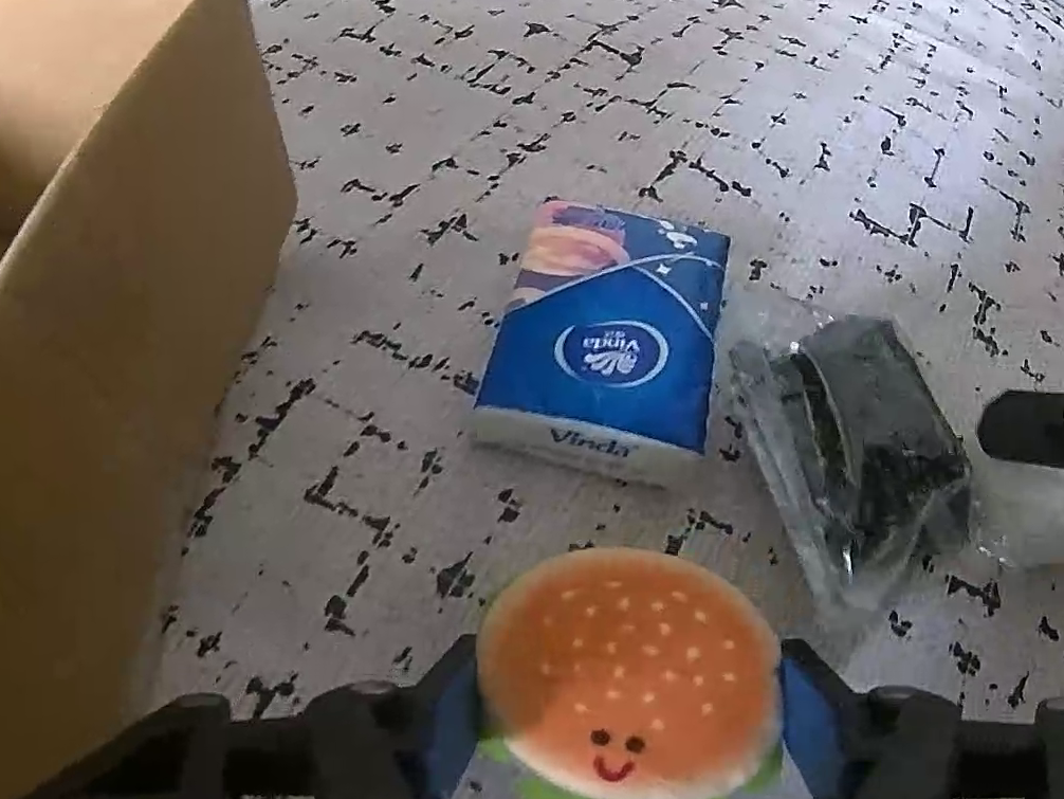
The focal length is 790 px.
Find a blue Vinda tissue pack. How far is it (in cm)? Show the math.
Location: (600, 375)
Opposite edges: (501, 321), (714, 363)
Apparent size = sqrt((714 - 501)^2 + (363 - 321)^2) = 217 px
Real size: about 4.8 cm
Depth = focal length * real size / apparent size = 790 * 4.8 / 217 = 17.5 cm
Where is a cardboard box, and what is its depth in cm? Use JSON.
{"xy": [48, 489], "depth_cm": 9.1}
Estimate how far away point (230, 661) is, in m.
0.144
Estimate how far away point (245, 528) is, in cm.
15.8
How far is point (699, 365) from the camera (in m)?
0.172
